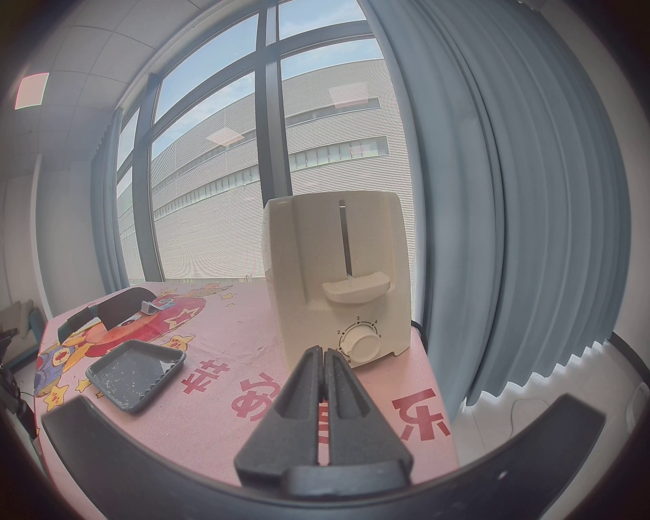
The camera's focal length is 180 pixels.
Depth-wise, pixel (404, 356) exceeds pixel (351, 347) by one inch.
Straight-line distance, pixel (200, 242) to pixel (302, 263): forty-seven inches.
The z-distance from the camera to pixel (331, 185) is twenty-nine inches.
